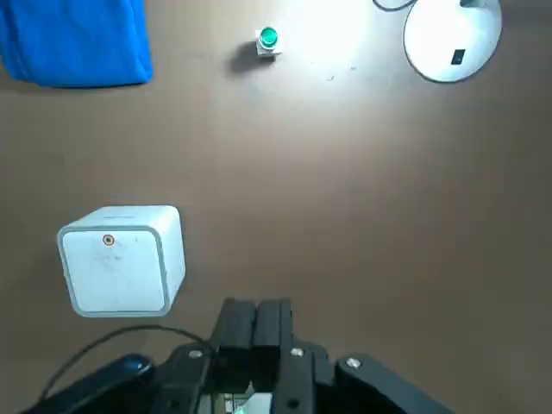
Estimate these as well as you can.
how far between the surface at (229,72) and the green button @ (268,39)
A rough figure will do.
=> ~4 inches.
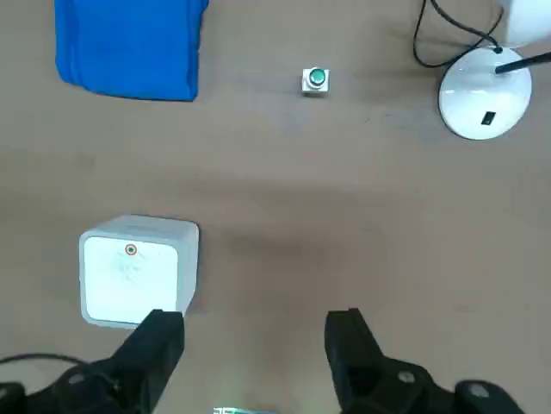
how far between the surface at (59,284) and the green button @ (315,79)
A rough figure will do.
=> ~23 inches.
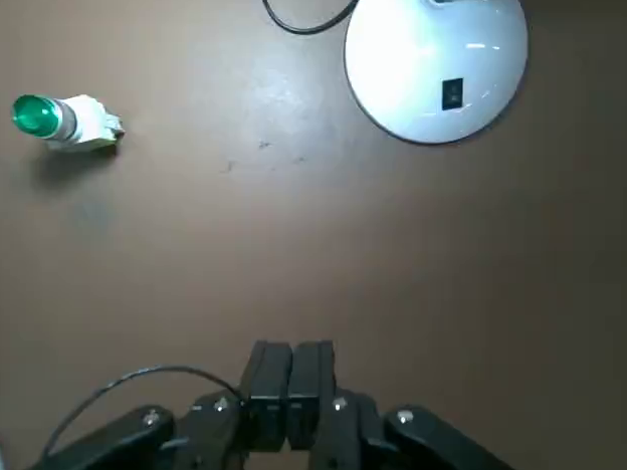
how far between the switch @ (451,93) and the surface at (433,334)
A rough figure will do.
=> ~8 inches.
